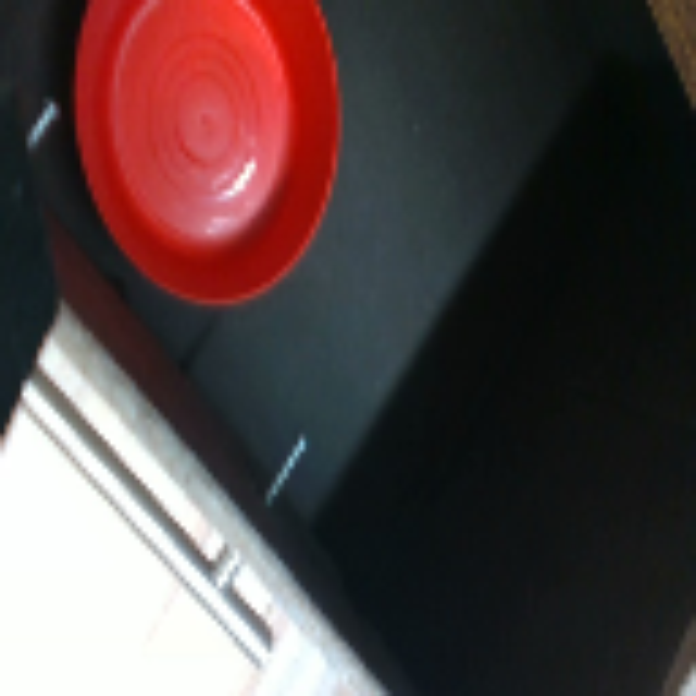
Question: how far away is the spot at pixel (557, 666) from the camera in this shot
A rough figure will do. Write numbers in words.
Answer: twenty-nine centimetres

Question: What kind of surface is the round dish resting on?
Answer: A dark, flat surface

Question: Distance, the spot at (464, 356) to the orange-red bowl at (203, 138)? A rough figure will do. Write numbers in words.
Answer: eighteen centimetres

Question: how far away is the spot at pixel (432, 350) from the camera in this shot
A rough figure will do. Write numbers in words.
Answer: forty centimetres

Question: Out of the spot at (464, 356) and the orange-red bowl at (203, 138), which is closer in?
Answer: the orange-red bowl

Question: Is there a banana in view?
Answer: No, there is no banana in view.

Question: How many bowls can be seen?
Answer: Just one

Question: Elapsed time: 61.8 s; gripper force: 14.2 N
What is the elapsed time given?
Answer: 61.8 s

